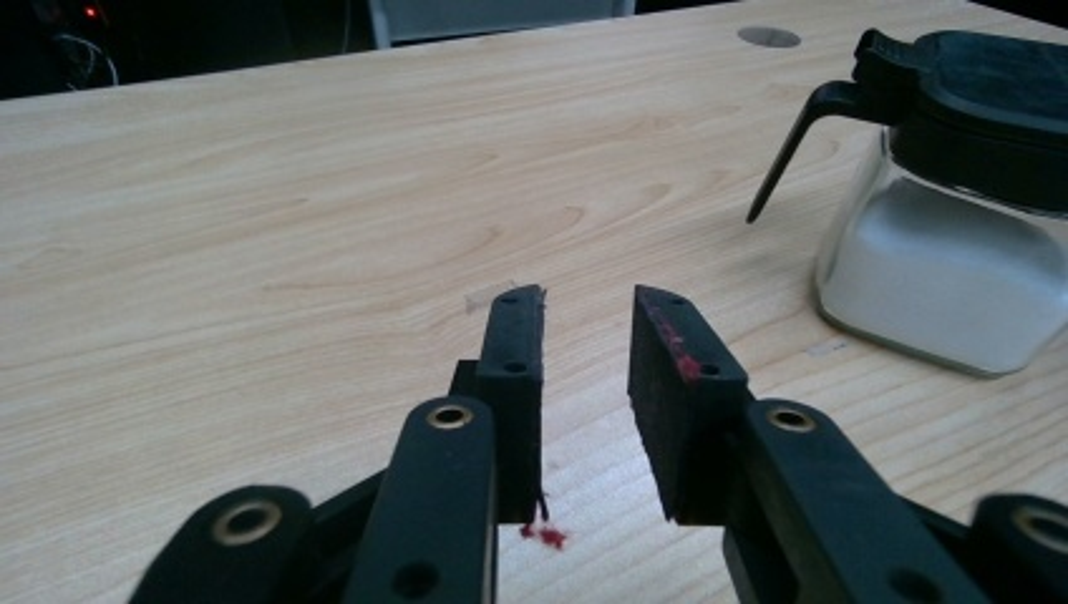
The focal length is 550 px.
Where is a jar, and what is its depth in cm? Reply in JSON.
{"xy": [943, 252], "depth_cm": 17.3}
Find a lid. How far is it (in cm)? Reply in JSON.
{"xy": [965, 91], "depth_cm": 15.5}
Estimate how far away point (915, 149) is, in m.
0.160
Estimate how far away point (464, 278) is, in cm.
22.2
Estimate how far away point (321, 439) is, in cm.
16.8
